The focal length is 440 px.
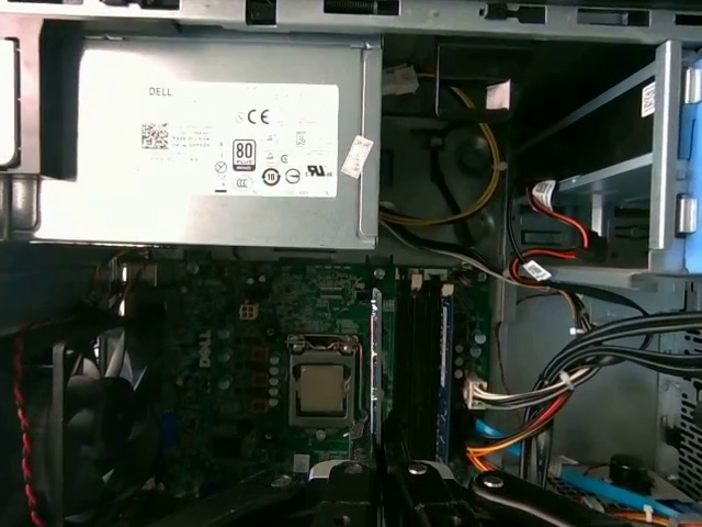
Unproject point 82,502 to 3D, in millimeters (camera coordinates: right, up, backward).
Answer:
(-118, -103, -190)

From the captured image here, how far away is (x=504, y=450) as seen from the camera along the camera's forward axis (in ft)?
0.931

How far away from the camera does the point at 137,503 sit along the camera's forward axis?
11.13 inches

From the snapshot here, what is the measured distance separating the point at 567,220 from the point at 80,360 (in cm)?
24.9

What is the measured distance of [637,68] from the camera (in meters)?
0.185

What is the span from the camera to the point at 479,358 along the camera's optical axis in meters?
0.308

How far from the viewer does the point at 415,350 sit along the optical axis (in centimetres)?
30.4

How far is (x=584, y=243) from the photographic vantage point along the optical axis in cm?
23.6

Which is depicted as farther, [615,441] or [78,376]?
[615,441]

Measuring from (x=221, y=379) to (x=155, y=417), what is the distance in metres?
0.053

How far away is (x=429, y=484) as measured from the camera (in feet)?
0.323

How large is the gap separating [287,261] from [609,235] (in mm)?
233

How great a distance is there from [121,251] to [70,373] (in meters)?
0.113

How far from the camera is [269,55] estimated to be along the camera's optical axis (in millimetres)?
163

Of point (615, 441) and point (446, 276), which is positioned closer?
point (446, 276)

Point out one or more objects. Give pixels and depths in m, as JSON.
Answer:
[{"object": "CPU socket", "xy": [325, 383], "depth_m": 0.304}]

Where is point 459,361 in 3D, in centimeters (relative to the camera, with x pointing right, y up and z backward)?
(7.5, -6.3, -29.9)

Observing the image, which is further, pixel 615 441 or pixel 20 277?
pixel 615 441
